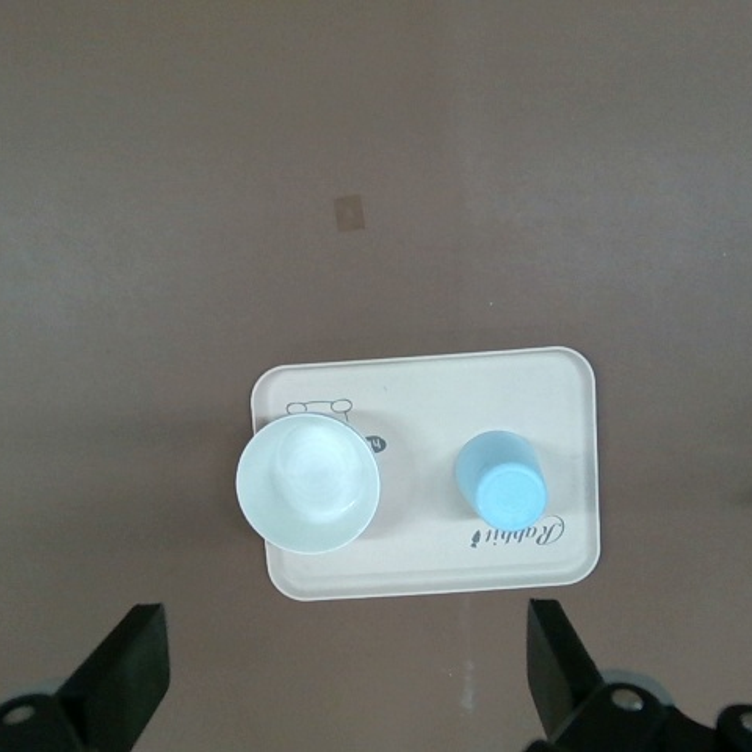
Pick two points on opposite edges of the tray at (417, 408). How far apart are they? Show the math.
Real span ≈ 22.0 cm
Edge pixels: (420, 357), (436, 592)
Span in the image = √((436 - 420)² + (592 - 357)²) = 236 px
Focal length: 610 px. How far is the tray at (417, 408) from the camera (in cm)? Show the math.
Depth = focal length × real span / span in the image = 610 × 22.0 / 236 = 56.9 cm
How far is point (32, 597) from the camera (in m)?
0.578
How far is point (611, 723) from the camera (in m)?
0.098
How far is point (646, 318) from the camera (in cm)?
53.5
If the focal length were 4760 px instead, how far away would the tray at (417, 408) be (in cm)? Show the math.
Depth = focal length × real span / span in the image = 4760 × 22.0 / 236 = 443.7 cm
